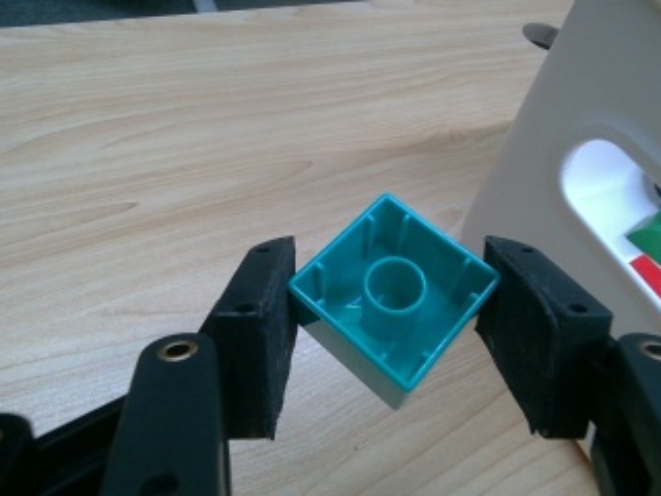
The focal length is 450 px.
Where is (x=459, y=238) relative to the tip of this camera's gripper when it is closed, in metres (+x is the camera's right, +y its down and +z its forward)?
(0.058, -0.013, 0.134)

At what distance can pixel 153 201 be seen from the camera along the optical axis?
23.5cm

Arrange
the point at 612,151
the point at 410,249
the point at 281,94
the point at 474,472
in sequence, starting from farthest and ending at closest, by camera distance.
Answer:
the point at 281,94
the point at 612,151
the point at 474,472
the point at 410,249

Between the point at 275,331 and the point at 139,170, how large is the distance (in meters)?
0.198

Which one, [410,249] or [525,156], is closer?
[410,249]

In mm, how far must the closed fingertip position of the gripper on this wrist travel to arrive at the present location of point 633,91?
84

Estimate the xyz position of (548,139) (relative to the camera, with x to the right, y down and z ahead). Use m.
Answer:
(0.074, -0.037, 0.150)

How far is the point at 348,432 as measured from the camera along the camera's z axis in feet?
0.588

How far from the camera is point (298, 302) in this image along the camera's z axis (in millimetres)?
90

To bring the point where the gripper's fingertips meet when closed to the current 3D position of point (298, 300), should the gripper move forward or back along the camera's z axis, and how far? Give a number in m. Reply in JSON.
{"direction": "back", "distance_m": 0.024}

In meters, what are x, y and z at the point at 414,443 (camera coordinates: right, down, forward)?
(0.034, 0.079, 0.180)

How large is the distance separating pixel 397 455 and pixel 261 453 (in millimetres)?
53

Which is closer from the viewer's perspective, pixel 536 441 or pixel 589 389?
pixel 589 389

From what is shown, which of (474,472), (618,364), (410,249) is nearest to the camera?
(618,364)

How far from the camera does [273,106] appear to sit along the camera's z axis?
292mm

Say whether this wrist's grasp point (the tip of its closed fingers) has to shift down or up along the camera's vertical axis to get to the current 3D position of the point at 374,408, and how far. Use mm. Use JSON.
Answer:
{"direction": "down", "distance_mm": 59}

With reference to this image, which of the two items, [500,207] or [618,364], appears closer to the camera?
[618,364]

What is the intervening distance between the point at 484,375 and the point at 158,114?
0.764ft

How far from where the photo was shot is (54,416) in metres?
0.170

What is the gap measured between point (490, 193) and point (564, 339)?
0.130 m

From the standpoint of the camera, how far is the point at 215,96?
290 mm

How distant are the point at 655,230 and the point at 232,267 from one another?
23.0 centimetres

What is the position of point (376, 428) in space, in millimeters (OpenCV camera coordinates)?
(19, 74, 182)

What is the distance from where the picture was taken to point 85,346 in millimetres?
187

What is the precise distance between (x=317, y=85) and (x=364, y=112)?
40 mm

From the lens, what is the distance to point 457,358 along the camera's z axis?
20.4cm

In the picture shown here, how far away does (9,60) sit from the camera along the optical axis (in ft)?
0.929
